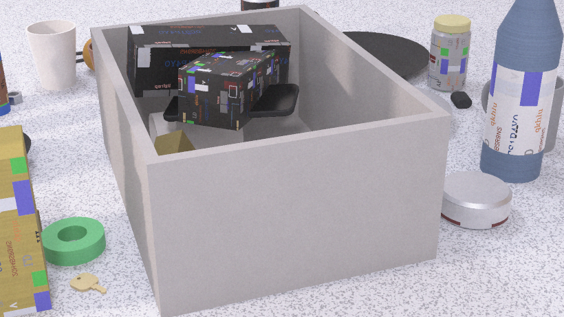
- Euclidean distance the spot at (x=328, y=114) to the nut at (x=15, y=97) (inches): 19.9
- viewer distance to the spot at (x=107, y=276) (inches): 31.6
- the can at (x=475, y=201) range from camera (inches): 34.2
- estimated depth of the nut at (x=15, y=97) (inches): 46.9
